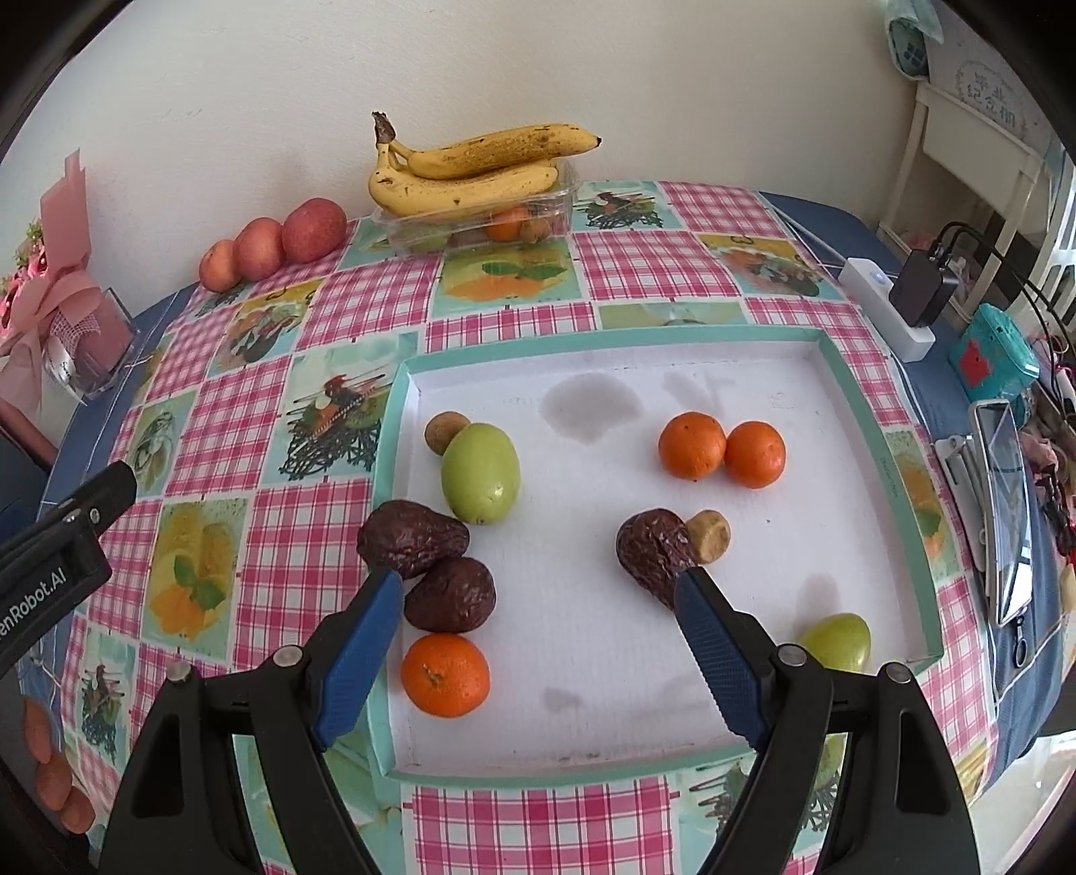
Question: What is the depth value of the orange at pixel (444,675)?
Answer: Around 5.8 in

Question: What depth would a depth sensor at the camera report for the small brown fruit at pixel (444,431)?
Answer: Around 8.5 in

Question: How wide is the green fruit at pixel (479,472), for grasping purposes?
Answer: Around 1.5 in

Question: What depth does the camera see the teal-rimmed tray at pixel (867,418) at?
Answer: Around 7.6 in

